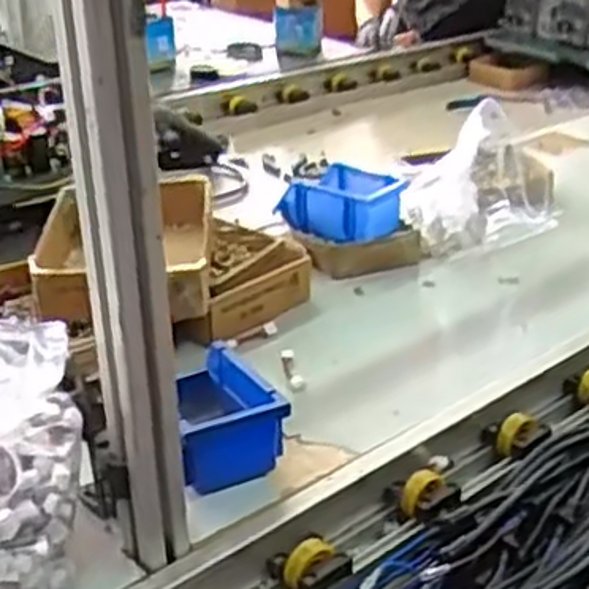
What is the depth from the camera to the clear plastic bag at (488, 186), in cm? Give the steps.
Edges: (424, 250), (540, 161)
Real size across the view ≈ 19.6 cm
Size in the image = sqrt((540 - 424)^2 + (250 - 161)^2) = 146 px
Focal length ≈ 980 px
Depth = focal length * real size / size in the image = 980 * 19.6 / 146 = 131.6 cm
